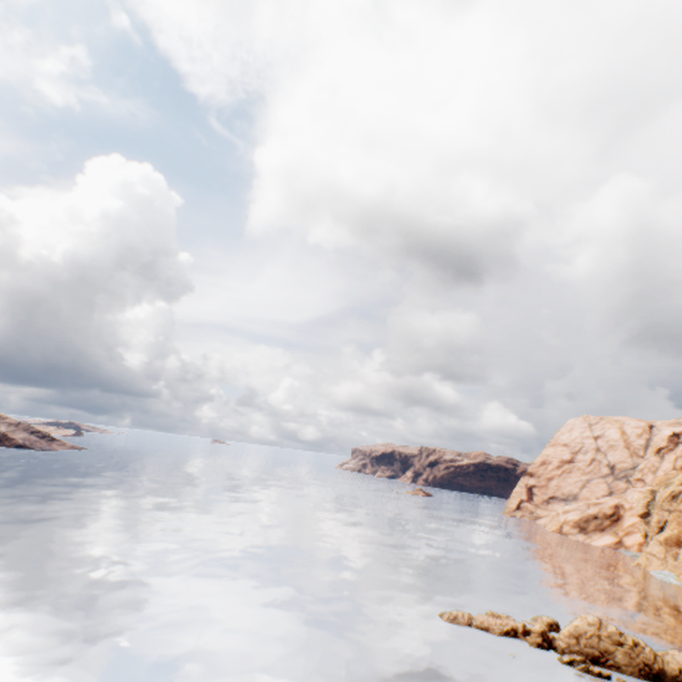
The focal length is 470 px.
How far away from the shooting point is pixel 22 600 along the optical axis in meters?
25.9

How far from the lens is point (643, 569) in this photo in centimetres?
6740

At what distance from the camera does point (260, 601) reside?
105 ft

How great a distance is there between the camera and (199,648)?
23.5 meters

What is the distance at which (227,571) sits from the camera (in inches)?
1492

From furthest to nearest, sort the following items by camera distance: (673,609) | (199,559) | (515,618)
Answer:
(673,609), (199,559), (515,618)

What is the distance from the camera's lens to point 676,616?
4509 centimetres

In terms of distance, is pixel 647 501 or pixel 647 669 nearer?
pixel 647 669

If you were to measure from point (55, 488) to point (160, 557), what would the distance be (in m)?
37.5

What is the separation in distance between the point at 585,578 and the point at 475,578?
17.1m

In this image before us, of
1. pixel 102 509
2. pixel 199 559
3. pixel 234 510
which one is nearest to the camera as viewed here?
pixel 199 559

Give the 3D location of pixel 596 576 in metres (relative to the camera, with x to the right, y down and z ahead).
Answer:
(30.50, 29.07, 57.62)

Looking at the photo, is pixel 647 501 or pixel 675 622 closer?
pixel 675 622

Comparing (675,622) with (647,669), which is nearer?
(647,669)

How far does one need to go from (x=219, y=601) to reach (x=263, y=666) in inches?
360

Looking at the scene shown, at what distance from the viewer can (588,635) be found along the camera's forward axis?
3104 centimetres

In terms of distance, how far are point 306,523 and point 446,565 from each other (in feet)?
70.2

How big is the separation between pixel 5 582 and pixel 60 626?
27.5 ft

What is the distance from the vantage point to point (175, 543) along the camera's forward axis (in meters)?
44.3

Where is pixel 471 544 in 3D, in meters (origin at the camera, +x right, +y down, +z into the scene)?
(18.49, 30.09, 67.78)

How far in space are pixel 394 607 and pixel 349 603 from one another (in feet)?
11.9

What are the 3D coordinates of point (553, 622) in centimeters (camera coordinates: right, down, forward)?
(1593, 2167, 3551)

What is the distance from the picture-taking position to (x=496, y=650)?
29973 millimetres
